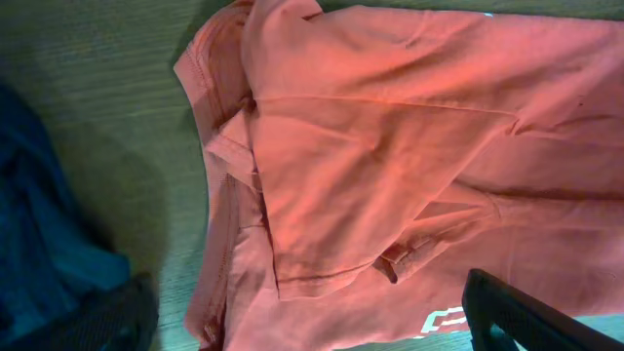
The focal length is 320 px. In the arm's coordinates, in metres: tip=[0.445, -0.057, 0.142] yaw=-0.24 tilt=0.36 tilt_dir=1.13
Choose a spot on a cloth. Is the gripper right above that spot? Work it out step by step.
Cloth: pixel (410, 130)
Where the gripper would land: (297, 203)
Gap right in the image ~ 0.084 m
Gap up in the image ~ 0.053 m
Image right, in the arm's axes = (cos(yaw), sin(yaw)) = (cos(-0.24), sin(-0.24)) = (0.971, -0.238)
Image up, in the arm's axes = (-sin(yaw), cos(yaw)) = (0.238, 0.971)
Move = gap right * image right + gap up * image up = 0.084 * (0.971, -0.238) + 0.053 * (0.238, 0.971) = (0.094, 0.031) m
New position = tip + move = (0.445, -0.057) + (0.094, 0.031) = (0.539, -0.026) m
Length of the move = sqrt(0.094**2 + 0.031**2) = 0.099 m
Lined up (within 0.02 m)? 0.099 >= 0.02, so no
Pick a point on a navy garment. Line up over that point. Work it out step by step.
Navy garment: pixel (57, 268)
Where the gripper would land: (297, 203)
Gap right in the image ~ -0.155 m
Gap up in the image ~ -0.038 m
Image right, in the arm's axes = (cos(yaw), sin(yaw)) = (cos(-0.24), sin(-0.24)) = (0.971, -0.238)
Image up, in the arm's axes = (-sin(yaw), cos(yaw)) = (0.238, 0.971)
Move = gap right * image right + gap up * image up = -0.155 * (0.971, -0.238) + (-0.038) * (0.238, 0.971) = (-0.160, 0.000) m
New position = tip + move = (0.445, -0.057) + (-0.160, 0.000) = (0.285, -0.057) m
Length of the move = sqrt((-0.160)**2 + 0.000**2) = 0.160 m
Lined up before the move (within 0.02 m)? 0.160 >= 0.02, so no
